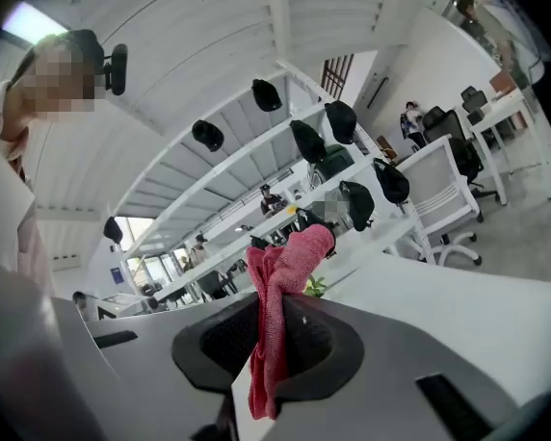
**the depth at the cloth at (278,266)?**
10.1 cm

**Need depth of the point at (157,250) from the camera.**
122.8 cm

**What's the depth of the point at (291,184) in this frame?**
566.9 cm

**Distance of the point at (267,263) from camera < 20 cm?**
yes

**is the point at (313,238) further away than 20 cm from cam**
no

